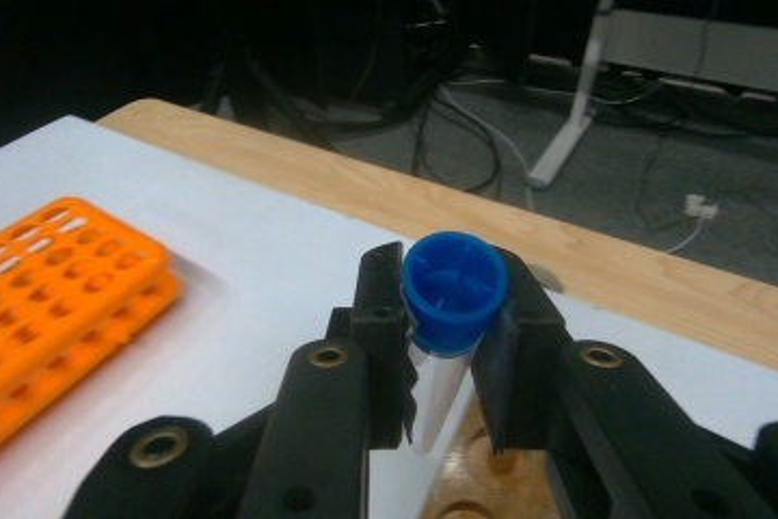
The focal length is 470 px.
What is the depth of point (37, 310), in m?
0.27
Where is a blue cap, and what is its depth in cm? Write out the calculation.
Pixel: (457, 277)
Edges: (454, 232), (454, 355)
Apparent span = 355 - 232 = 123 px
Physical span ≈ 2.2 cm
Distance = focal length × physical span / apparent span = 470 × 2.2 / 123 = 8.4 cm
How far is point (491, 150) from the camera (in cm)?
157.1
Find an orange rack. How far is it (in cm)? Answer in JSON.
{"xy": [48, 295], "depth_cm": 29.0}
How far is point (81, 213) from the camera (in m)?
0.34
